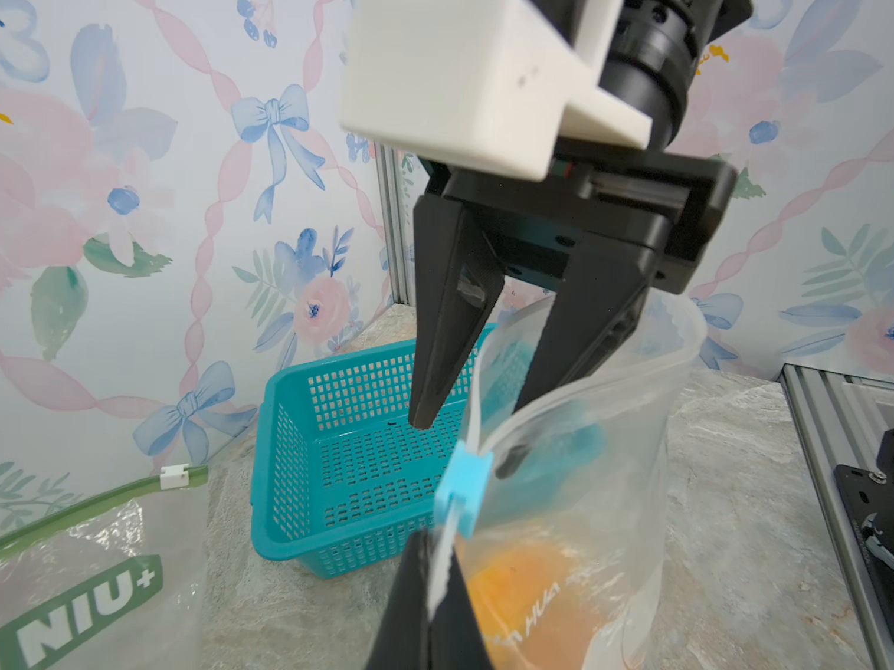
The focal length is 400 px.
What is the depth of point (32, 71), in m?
0.36
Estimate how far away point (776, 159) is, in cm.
53.3
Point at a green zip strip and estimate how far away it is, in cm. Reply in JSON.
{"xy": [74, 516], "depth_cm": 20.4}
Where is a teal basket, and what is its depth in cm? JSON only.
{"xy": [350, 469], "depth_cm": 52.8}
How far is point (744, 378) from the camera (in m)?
0.62
